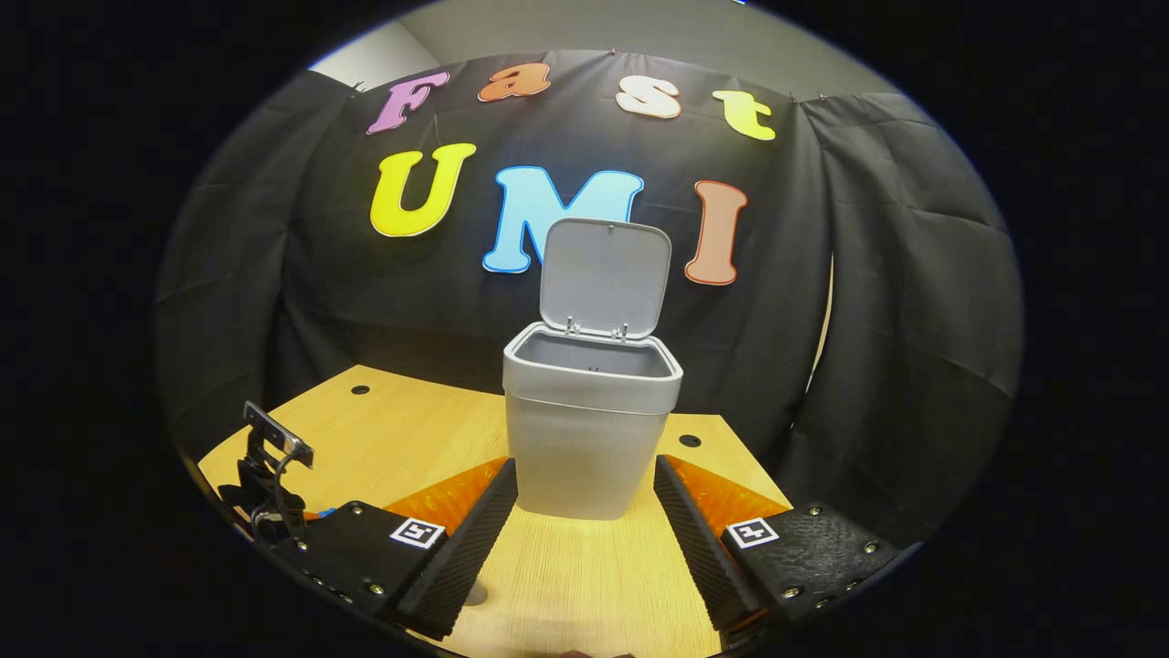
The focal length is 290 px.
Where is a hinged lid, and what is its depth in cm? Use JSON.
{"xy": [606, 257], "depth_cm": 40.0}
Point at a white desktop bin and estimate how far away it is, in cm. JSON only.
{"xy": [570, 444], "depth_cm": 29.9}
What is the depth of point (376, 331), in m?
0.637
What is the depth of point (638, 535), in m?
0.312
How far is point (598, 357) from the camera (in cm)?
46.1
